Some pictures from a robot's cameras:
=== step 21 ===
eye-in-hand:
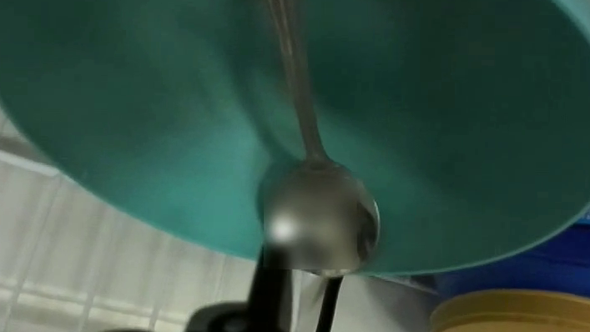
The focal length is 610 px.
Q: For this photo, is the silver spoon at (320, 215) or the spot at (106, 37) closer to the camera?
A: the spot at (106, 37)
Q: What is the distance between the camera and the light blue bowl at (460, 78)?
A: 20.6cm
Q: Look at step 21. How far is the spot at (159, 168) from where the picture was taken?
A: 22.6cm
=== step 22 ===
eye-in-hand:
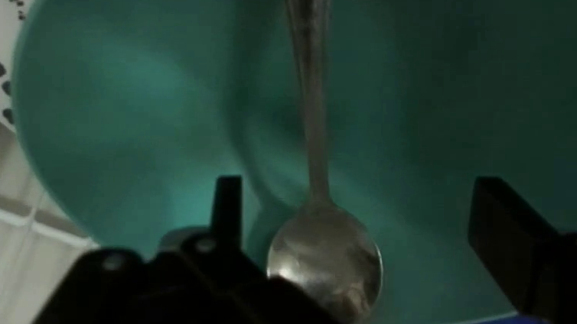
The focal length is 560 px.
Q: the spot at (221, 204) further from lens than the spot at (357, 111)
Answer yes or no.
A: no
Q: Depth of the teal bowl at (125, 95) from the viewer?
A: 16.9cm
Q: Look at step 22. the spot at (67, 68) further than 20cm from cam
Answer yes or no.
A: no
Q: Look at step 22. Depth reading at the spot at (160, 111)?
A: 18.4cm
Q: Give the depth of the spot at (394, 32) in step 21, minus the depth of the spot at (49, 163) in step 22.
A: 5.5cm
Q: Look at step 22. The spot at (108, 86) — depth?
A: 16.1cm
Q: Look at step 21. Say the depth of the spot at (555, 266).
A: 31.9cm
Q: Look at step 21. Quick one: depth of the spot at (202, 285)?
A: 37.7cm
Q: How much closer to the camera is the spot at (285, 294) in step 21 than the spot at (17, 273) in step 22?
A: 16.0cm
